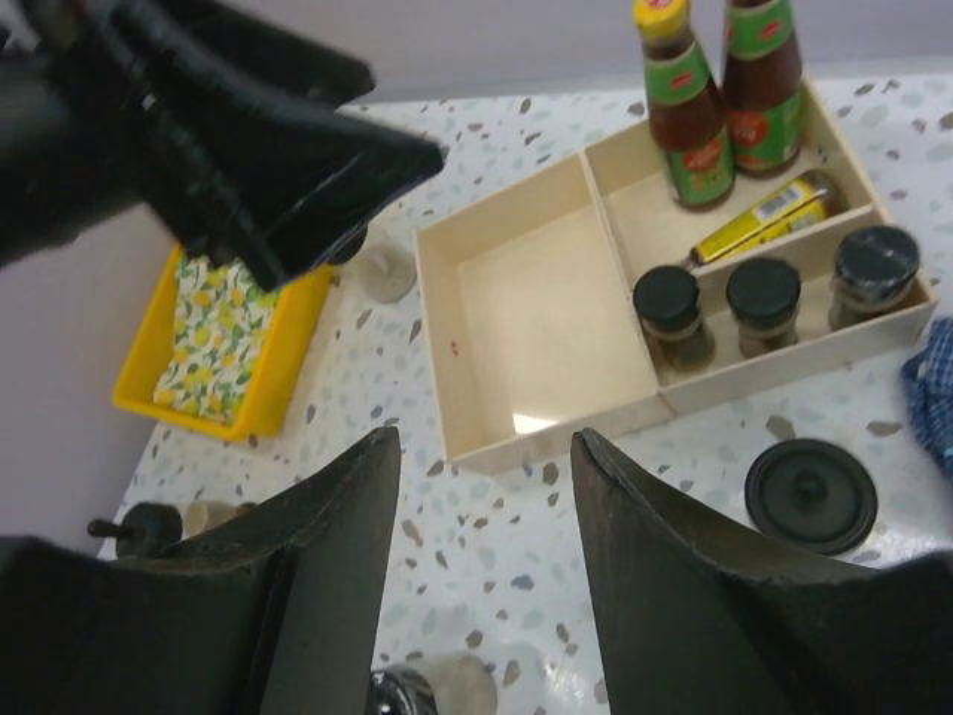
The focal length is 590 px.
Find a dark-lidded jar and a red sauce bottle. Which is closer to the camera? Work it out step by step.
Dark-lidded jar: at (879, 256), depth ≈ 32.1 cm
Red sauce bottle: at (763, 52), depth ≈ 37.0 cm
Depths: 32.1 < 37.0
Answer: dark-lidded jar
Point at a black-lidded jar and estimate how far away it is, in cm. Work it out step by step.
Pixel: (666, 291)
Opposite edges: (645, 329), (699, 311)
Apparent size = √((699 − 645)² + (329 − 311)²) = 57 px
Actual size ≈ 3.5 cm
Distance from the camera = focal length × actual size ÷ apparent size = 590 × 3.5 ÷ 57 = 36.2 cm
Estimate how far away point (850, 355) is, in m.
0.394
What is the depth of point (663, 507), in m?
0.091
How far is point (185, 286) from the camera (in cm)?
71.3
